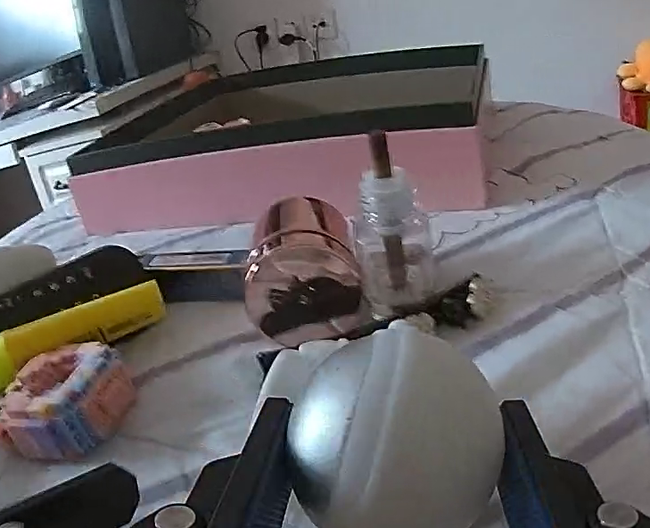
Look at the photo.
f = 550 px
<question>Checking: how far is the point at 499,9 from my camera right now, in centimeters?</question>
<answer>121.0 cm.</answer>
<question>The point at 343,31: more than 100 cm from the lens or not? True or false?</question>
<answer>True.</answer>
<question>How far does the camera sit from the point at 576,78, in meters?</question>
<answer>1.229 m.</answer>
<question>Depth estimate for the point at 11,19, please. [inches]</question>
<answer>58.2 in.</answer>
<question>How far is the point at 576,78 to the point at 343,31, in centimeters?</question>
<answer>61.4 cm.</answer>
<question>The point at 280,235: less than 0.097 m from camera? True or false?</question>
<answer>False.</answer>
